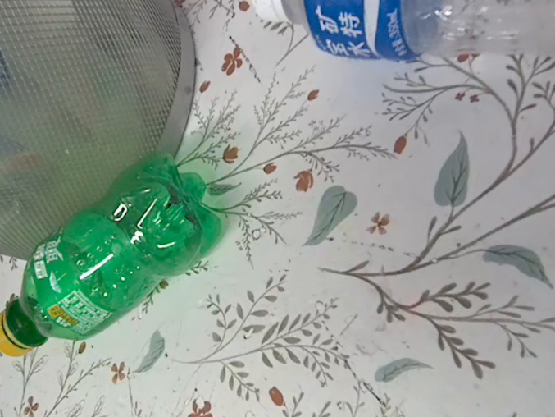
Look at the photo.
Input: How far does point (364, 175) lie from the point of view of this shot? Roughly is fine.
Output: 28 cm
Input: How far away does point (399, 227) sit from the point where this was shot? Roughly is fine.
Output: 26 cm
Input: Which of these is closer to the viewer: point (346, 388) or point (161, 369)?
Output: point (346, 388)
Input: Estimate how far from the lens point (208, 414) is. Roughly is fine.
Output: 29 cm
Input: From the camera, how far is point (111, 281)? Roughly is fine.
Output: 29 cm
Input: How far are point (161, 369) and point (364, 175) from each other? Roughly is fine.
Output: 15 cm
